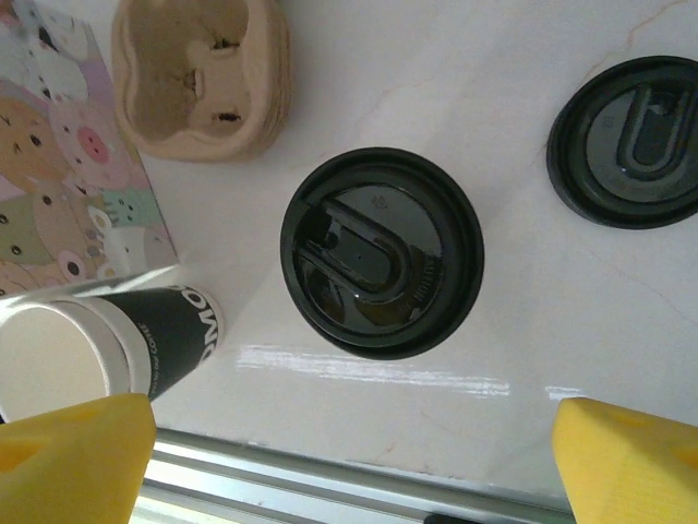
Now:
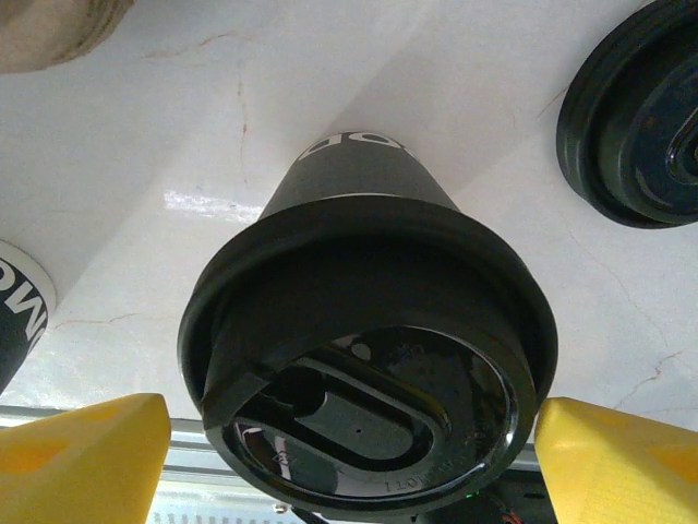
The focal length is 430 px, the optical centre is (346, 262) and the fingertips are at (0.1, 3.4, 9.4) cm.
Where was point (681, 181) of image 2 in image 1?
[631, 177]
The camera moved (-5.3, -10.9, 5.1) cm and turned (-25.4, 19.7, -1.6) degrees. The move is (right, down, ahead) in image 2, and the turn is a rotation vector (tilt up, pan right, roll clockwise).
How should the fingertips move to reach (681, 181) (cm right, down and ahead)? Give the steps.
Same point in image 1: (631, 177)
Lens distortion: small
Without the rotation = (631, 177) rotated by (25.4, -19.7, 1.6) degrees = (488, -15)
Disparity in y = -15 − 181 = -196 px
Pixels from centre = -15 − 262 = -277 px
Depth = (focal length × move down − pixels from centre × move ahead) / disparity = (430 × (-10.9) − (-277) × 5.1) / (-196) = (-4687 − (-1412.7)) / (-196) = -3274.3 / (-196) = 16.7 cm
Right of the camera ≈ 13.2 cm
Down from the camera ≈ -3.2 cm
Offset = (right, down, depth) − fingertips = (13.2, -3.2, 16.7) − (0.1, 3.4, 9.4) = (13.1, -6.6, 7.3) cm
Would closing now pinch that exact spot? no
